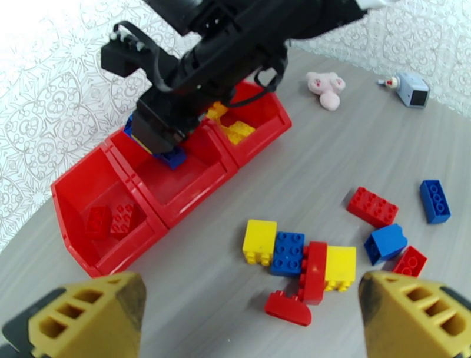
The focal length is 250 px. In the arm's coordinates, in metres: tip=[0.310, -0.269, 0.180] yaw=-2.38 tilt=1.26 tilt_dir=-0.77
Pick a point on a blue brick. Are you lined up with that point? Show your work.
Blue brick: at (432, 195)
Going straight down, the gripper lands at: (267, 333)
Error right in the picture ≈ 0.245 m
Error up in the picture ≈ 0.132 m
Picture right, in the arm's axes = (cos(yaw), sin(yaw)) = (cos(-2.38), sin(-2.38)) = (-0.724, -0.690)
Picture up, in the arm's axes = (-sin(yaw), cos(yaw)) = (0.690, -0.724)
Move = error right · picture right + error up · picture up = 0.245 · (-0.724, -0.690) + 0.132 · (0.690, -0.724) = (-0.086, -0.265) m
Goal = tip + move = (0.310, -0.269) + (-0.086, -0.265) = (0.224, -0.534) m
Distance to move = √((-0.086)² + (-0.265)²) = 0.279 m
Lined up (within 0.02 m)? 0.279 ≥ 0.02, so no
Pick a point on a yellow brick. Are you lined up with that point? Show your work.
Yellow brick: at (261, 231)
Going straight down, the gripper lands at: (267, 333)
Error right in the picture ≈ 0.000 m
Error up in the picture ≈ 0.108 m
Picture right, in the arm's axes = (cos(yaw), sin(yaw)) = (cos(-2.38), sin(-2.38)) = (-0.724, -0.690)
Picture up, in the arm's axes = (-sin(yaw), cos(yaw)) = (0.690, -0.724)
Move = error right · picture right + error up · picture up = 0.000 · (-0.724, -0.690) + 0.108 · (0.690, -0.724) = (0.075, -0.078) m
Goal = tip + move = (0.310, -0.269) + (0.075, -0.078) = (0.385, -0.347) m
Distance to move = √(0.075² + (-0.078)²) = 0.108 m
Lined up (within 0.02 m)? 0.108 ≥ 0.02, so no
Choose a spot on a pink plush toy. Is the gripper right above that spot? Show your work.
Pink plush toy: at (327, 86)
Going straight down, the gripper lands at: (267, 333)
Error right in the picture ≈ 0.144 m
Error up in the picture ≈ 0.396 m
Picture right, in the arm's axes = (cos(yaw), sin(yaw)) = (cos(-2.38), sin(-2.38)) = (-0.724, -0.690)
Picture up, in the arm's axes = (-sin(yaw), cos(yaw)) = (0.690, -0.724)
Move = error right · picture right + error up · picture up = 0.144 · (-0.724, -0.690) + 0.396 · (0.690, -0.724) = (0.169, -0.386) m
Goal = tip + move = (0.310, -0.269) + (0.169, -0.386) = (0.479, -0.655) m
Distance to move = √(0.169² + (-0.386)²) = 0.421 m
Lined up (within 0.02 m)? 0.421 ≥ 0.02, so no
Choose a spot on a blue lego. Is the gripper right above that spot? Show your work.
Blue lego: at (385, 244)
Going straight down, the gripper lands at: (267, 333)
Error right in the picture ≈ 0.135 m
Error up in the picture ≈ 0.073 m
Picture right, in the arm's axes = (cos(yaw), sin(yaw)) = (cos(-2.38), sin(-2.38)) = (-0.724, -0.690)
Picture up, in the arm's axes = (-sin(yaw), cos(yaw)) = (0.690, -0.724)
Move = error right · picture right + error up · picture up = 0.135 · (-0.724, -0.690) + 0.073 · (0.690, -0.724) = (-0.047, -0.146) m
Goal = tip + move = (0.310, -0.269) + (-0.047, -0.146) = (0.263, -0.415) m
Distance to move = √((-0.047)² + (-0.146)²) = 0.153 m
Lined up (within 0.02 m)? 0.153 ≥ 0.02, so no
